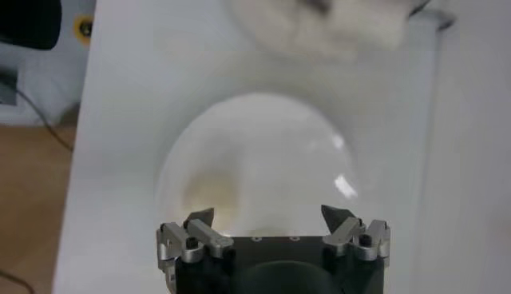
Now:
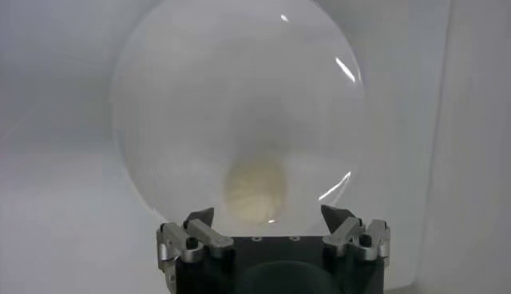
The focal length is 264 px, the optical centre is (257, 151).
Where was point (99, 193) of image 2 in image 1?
[137, 257]
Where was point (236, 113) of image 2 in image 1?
[250, 194]
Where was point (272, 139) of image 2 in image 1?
[278, 214]
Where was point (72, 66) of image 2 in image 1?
[129, 158]
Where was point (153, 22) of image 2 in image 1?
[192, 128]
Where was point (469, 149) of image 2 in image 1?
[448, 227]
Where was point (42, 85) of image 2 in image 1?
[106, 173]
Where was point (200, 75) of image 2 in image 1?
[224, 164]
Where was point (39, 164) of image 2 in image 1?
[96, 233]
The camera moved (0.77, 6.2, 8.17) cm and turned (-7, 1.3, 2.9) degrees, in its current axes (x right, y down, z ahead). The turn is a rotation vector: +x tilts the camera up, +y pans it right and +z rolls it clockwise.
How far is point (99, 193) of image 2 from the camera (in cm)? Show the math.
Same point in image 1: (137, 257)
Lens distortion: small
Corrected for the turn = (137, 257) rotated by (7, -1.3, -2.9) degrees = (139, 228)
Disparity in x = 139 - 99 = 40 px
Pixels from centre = 139 - 257 = -118 px
Depth = (focal length * move right - pixels from centre * move ahead) / disparity = (264 * 0.77 - (-118) * 8.17) / 40 = (203.28 - (-964.06)) / 40 = 1167.34 / 40 = 29.2 cm
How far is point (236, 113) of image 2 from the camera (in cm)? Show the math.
Same point in image 1: (250, 194)
Lens distortion: small
Corrected for the turn = (250, 194) rotated by (7, -1.3, -2.9) degrees = (245, 162)
Disparity in y = 162 - 113 = 49 px
Pixels from centre = 162 - 151 = 11 px
Depth = (focal length * move down - pixels from centre * move ahead) / disparity = (264 * 6.2 - 11 * 8.17) / 49 = (1636.8 - 89.87) / 49 = 1546.93 / 49 = 31.6 cm
